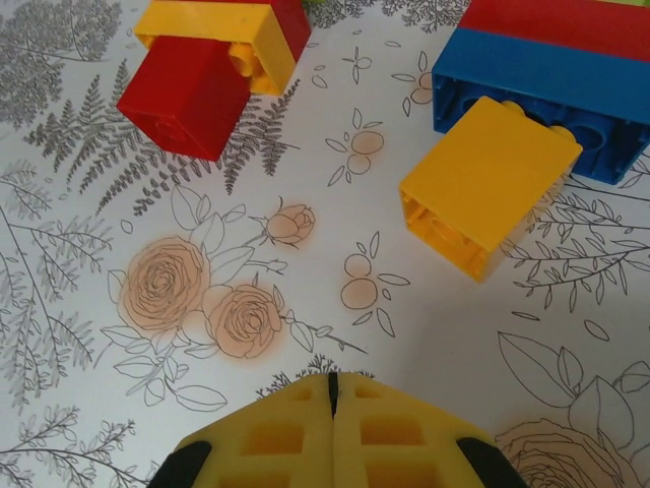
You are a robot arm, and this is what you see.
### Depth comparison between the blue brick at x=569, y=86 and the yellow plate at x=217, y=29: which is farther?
The yellow plate.

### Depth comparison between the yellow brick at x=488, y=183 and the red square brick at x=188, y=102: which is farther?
The red square brick.

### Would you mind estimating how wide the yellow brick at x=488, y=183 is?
Around 3.2 centimetres.

